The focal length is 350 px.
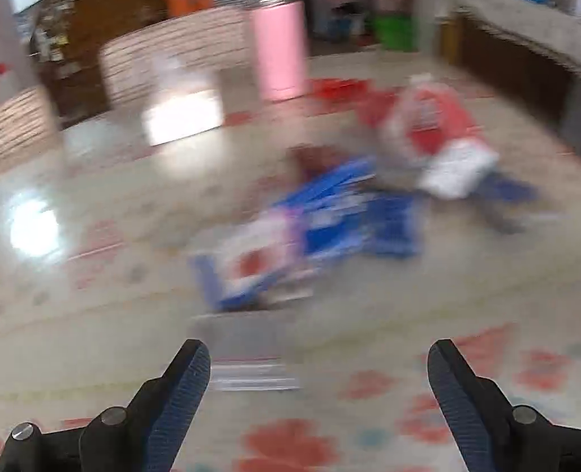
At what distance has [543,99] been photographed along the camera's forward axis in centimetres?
126.3

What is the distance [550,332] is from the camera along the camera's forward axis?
179mm

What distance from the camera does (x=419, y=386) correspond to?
176 millimetres

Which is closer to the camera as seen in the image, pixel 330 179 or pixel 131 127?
pixel 330 179

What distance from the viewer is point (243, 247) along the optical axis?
0.214 m

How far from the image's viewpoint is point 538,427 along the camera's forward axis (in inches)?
2.19

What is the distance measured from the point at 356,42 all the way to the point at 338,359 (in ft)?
11.329

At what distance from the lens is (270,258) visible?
0.207 meters

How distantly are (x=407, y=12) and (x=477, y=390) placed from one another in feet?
11.916

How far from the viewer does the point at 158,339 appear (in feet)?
0.741

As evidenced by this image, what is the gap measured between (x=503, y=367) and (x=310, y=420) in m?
0.121

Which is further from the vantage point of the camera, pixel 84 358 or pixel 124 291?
pixel 124 291

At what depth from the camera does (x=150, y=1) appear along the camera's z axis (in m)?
2.114

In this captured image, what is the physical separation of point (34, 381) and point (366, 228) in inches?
11.47

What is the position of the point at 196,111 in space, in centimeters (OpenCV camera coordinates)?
(-12.4, -16.1, 42.1)

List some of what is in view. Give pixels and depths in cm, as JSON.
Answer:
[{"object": "scattered cartons", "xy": [317, 226], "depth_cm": 21.0}]

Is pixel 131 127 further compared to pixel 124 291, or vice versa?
pixel 131 127

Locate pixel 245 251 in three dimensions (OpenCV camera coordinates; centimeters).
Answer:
(-2.8, 0.9, 21.3)
